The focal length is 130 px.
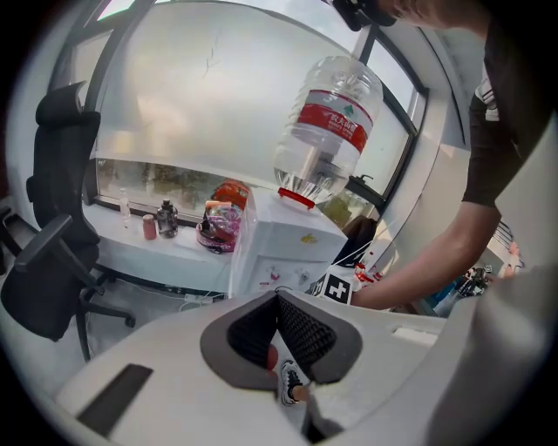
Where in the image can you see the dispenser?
(283,239)

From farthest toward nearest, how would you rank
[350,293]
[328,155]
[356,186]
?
[356,186], [328,155], [350,293]

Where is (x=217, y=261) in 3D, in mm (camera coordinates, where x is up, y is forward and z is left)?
(-210, 676, 336)

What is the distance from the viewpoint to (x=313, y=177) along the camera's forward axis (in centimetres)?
31.6

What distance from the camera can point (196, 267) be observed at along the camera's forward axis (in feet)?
2.140

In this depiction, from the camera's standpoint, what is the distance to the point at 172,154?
0.634m

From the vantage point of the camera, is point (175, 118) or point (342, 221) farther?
point (342, 221)

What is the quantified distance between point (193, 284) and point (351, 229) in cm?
124.7

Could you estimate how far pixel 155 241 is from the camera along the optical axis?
59.0cm

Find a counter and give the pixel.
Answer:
(149, 245)

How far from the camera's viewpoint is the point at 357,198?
3.918 ft

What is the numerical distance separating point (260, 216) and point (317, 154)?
203 mm

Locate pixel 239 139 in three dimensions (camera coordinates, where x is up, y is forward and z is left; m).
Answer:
(0.509, 0.700, 0.236)

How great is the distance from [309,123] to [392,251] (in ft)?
4.355

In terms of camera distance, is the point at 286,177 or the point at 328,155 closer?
the point at 328,155

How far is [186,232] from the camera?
750 millimetres

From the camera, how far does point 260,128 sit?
69.1 cm

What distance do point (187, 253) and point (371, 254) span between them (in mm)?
1517

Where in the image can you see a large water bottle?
[327,123]

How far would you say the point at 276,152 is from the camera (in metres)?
0.356
